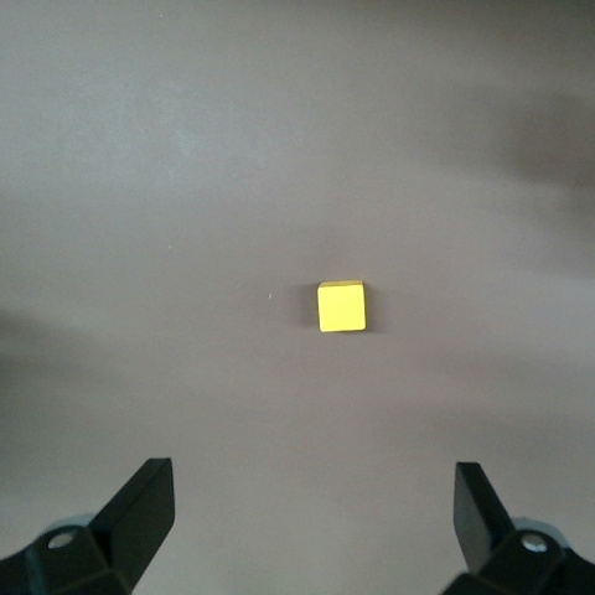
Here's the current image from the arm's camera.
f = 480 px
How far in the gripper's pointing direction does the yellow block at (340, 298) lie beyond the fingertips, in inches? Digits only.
14.1
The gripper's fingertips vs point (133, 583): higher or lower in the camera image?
higher
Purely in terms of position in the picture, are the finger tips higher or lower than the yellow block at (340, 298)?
lower
